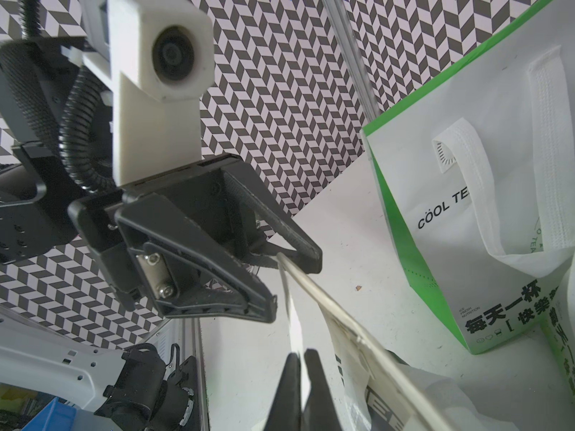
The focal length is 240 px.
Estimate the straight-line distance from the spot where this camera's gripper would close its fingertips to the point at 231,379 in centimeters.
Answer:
40.2

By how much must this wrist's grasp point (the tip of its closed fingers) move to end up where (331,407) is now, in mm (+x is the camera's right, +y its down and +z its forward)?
(7, -7, -31)

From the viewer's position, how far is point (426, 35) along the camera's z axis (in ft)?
1.526

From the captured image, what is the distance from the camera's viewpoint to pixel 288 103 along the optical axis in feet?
2.025

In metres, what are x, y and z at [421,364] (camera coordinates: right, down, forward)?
(0.158, 0.164, 0.279)

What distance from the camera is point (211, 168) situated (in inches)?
5.68

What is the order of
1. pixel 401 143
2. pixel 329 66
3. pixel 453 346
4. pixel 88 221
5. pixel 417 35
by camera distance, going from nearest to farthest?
pixel 88 221 → pixel 401 143 → pixel 453 346 → pixel 417 35 → pixel 329 66

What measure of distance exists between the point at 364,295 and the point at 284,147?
416mm

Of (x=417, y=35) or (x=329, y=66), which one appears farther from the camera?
(x=329, y=66)

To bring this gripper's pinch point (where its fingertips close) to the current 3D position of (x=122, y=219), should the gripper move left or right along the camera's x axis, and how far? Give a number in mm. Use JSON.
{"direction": "left", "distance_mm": 79}

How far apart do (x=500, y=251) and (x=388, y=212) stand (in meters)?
0.089

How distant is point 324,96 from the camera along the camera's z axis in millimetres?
650

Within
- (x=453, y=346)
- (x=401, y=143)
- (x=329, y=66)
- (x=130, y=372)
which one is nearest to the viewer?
(x=401, y=143)

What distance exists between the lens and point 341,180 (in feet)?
2.165

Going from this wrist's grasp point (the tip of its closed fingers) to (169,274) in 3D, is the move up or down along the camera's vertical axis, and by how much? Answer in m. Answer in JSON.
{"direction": "up", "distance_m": 0.024}

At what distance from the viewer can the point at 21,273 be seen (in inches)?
19.78

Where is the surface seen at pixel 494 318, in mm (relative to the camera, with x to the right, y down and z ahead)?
(210, 98, 241)

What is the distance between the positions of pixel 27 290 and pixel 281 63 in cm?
74.7

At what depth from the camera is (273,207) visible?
13.4 centimetres

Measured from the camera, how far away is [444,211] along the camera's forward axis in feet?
0.682

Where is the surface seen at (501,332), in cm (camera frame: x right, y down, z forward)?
(22.3, 11.4, 24.8)

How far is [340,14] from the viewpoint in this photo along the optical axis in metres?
0.577

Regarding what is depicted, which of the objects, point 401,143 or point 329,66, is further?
point 329,66

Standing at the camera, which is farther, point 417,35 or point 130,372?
point 417,35

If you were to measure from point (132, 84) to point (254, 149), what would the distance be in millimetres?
528

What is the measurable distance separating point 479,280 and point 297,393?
0.241 meters
